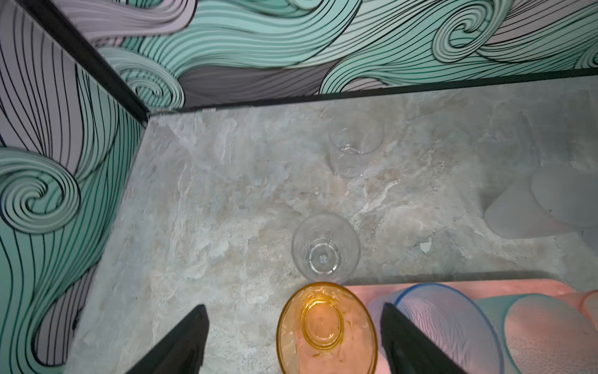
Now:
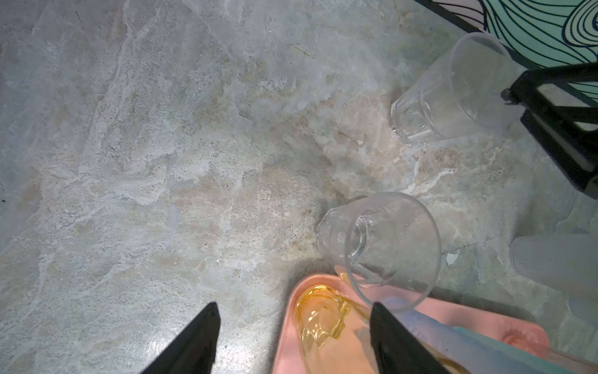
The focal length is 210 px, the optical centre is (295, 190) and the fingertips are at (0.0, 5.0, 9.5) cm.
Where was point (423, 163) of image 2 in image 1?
[369, 186]
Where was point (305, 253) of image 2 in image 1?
[299, 279]
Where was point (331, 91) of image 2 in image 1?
[289, 172]
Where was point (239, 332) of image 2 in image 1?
[267, 349]
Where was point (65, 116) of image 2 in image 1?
[158, 245]
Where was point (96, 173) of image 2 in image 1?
[173, 269]
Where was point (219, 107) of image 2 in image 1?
[228, 209]
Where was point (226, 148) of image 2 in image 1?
[235, 230]
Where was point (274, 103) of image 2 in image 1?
[257, 194]
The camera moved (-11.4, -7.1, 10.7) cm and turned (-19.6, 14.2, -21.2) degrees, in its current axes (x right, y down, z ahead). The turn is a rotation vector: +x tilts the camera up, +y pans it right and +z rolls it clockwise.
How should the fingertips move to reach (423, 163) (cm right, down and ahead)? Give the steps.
Match in image 1: (369, 186)
Lens distortion: small
With the camera's turn undone = (369, 186) rotated by (19.6, -14.2, 21.2) degrees = (327, 133)
Parallax in x = 327 - 423 = -96 px
Pixels from centre = 327 - 295 = 32 px
Depth = (focal length × move right - pixels from centre × move ahead) / parallax = (210 × (-11.4) - 32 × 10.7) / (-96) = (-2394 - 342.4) / (-96) = -2736.4 / (-96) = 28.5 cm
Right of the camera ≈ 17.5 cm
Down from the camera ≈ -3.4 cm
From the fingertips = (right, down, depth) - fingertips = (17.5, -3.4, 28.5) - (0.0, 5.0, 9.5) = (17.5, -8.4, 19.0) cm
Would the fingertips close on that exact spot? no
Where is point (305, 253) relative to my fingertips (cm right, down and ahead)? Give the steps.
Match in image 1: (299, 279)
Lens distortion: small
With the camera's turn undone = (299, 279) rotated by (19.6, -14.2, 21.2) degrees = (230, 192)
Parallax in x = 230 - 305 = -75 px
Pixels from centre = 230 - 295 = -65 px
Depth = (focal length × move right - pixels from centre × move ahead) / parallax = (210 × (-11.4) - (-65) × 10.7) / (-75) = (-2394 - (-695.5)) / (-75) = -1698.5 / (-75) = 22.6 cm
Right of the camera ≈ 1.1 cm
Down from the camera ≈ 6.3 cm
From the fingertips = (right, down, depth) - fingertips = (1.1, 6.3, 22.6) - (0.0, 5.0, 9.5) = (1.1, 1.3, 13.1) cm
Would the fingertips close on that exact spot? no
